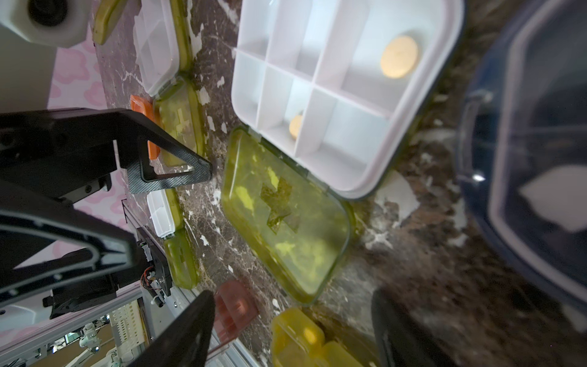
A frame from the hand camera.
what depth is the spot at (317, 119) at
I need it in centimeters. 8.4 cm
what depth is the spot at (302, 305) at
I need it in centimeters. 12.9 cm
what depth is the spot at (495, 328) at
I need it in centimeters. 6.9 cm
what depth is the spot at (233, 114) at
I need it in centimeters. 15.0 cm
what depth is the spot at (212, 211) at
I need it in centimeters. 20.6 cm
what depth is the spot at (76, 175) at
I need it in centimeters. 14.3 cm
